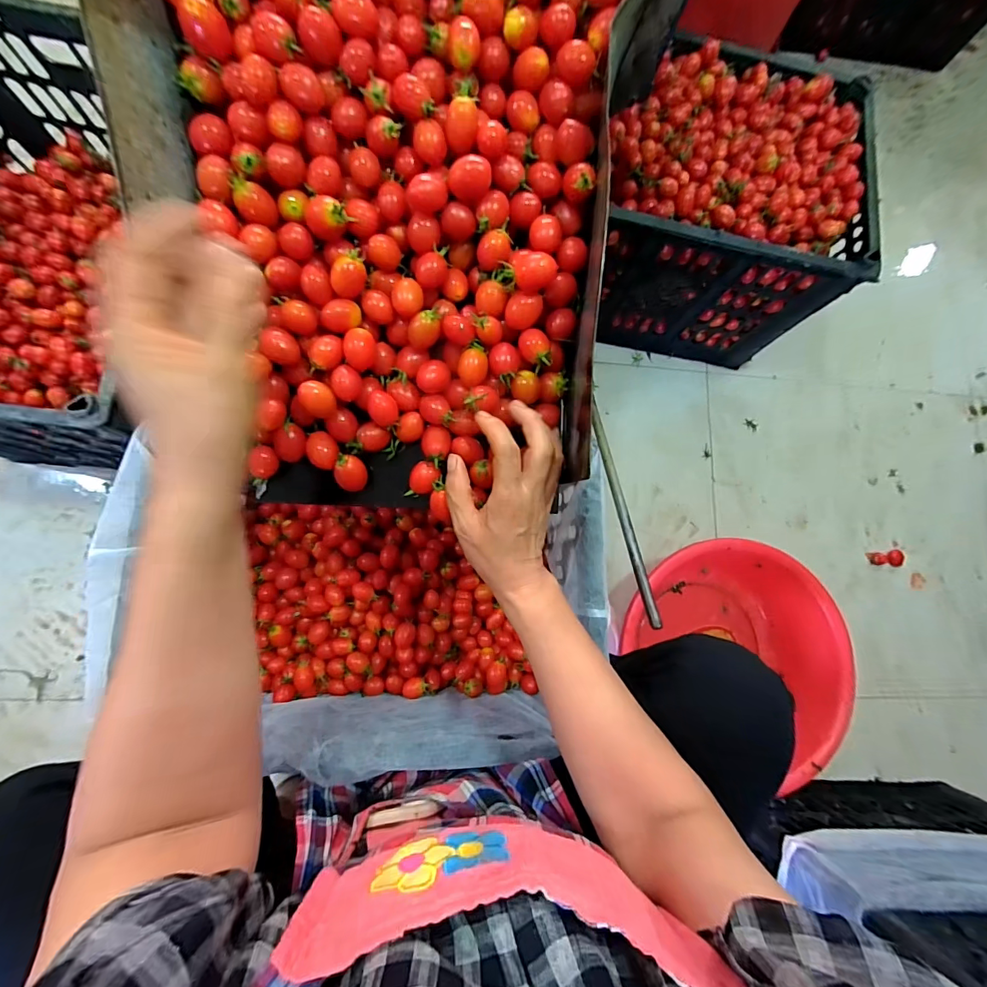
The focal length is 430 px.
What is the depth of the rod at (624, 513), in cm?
32.2
